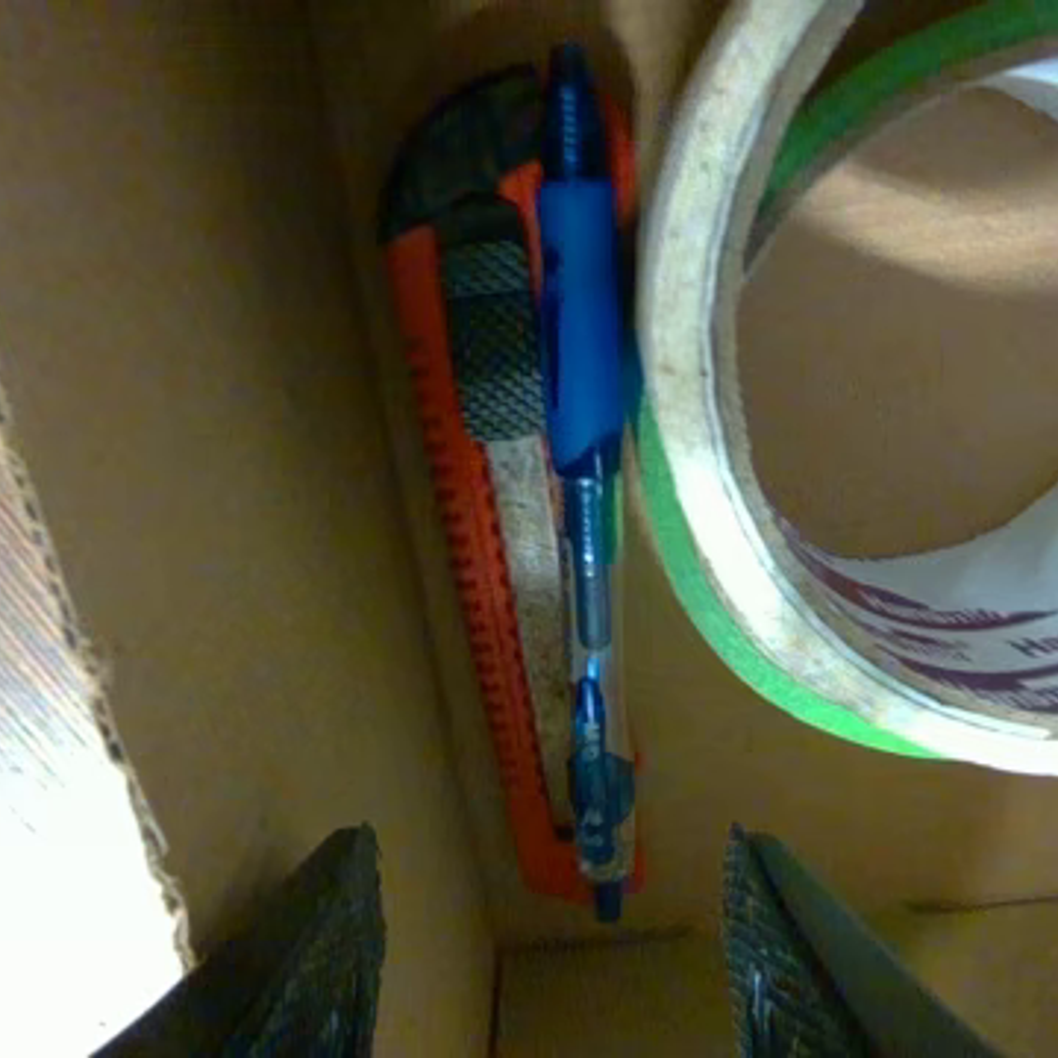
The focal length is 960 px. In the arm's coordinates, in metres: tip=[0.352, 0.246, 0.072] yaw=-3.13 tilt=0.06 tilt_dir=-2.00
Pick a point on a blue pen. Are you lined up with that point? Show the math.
Blue pen: pixel (580, 442)
Going straight down, the gripper lands at: (548, 596)
Error right in the picture ≈ 0.005 m
Error up in the picture ≈ 0.028 m
Picture right, in the arm's axes = (cos(yaw), sin(yaw)) = (cos(-3.13), sin(-3.13)) = (-1.000, -0.012)
Picture up, in the arm's axes = (-sin(yaw), cos(yaw)) = (0.012, -1.000)
Move = error right · picture right + error up · picture up = 0.005 · (-1.000, -0.012) + 0.028 · (0.012, -1.000) = (-0.005, -0.028) m
Target = tip + move = (0.352, 0.246) + (-0.005, -0.028) = (0.347, 0.218) m
Distance to move = √((-0.005)² + (-0.028)²) = 0.028 m
Lined up (within 0.02 m)? 0.028 ≥ 0.02, so no
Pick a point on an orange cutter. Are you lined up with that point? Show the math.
Orange cutter: pixel (480, 530)
Going straight down, the gripper lands at: (548, 596)
Error right in the picture ≈ -0.010 m
Error up in the picture ≈ 0.010 m
Picture right, in the arm's axes = (cos(yaw), sin(yaw)) = (cos(-3.13), sin(-3.13)) = (-1.000, -0.012)
Picture up, in the arm's axes = (-sin(yaw), cos(yaw)) = (0.012, -1.000)
Move = error right · picture right + error up · picture up = -0.010 · (-1.000, -0.012) + 0.010 · (0.012, -1.000) = (0.010, -0.010) m
Target = tip + move = (0.352, 0.246) + (0.010, -0.010) = (0.362, 0.236) m
Distance to move = √(0.010² + (-0.010)²) = 0.014 m
Lined up (within 0.02 m)? 0.014 < 0.02, so yes
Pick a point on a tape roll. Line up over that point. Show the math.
Tape roll: pixel (1006, 677)
Going straight down, the gripper lands at: (548, 596)
Error right in the picture ≈ 0.050 m
Error up in the picture ≈ 0.013 m, ignoring height (the point only appears below the landing spot because of the viewpoint)
Picture right, in the arm's axes = (cos(yaw), sin(yaw)) = (cos(-3.13), sin(-3.13)) = (-1.000, -0.012)
Picture up, in the arm's axes = (-sin(yaw), cos(yaw)) = (0.012, -1.000)
Move = error right · picture right + error up · picture up = 0.050 · (-1.000, -0.012) + 0.013 · (0.012, -1.000) = (-0.050, -0.014) m
Target = tip + move = (0.352, 0.246) + (-0.050, -0.014) = (0.302, 0.232) m
Distance to move = √((-0.050)² + (-0.014)²) = 0.052 m
Lined up to begin with (within 0.02 m)? 0.052 ≥ 0.02, so no
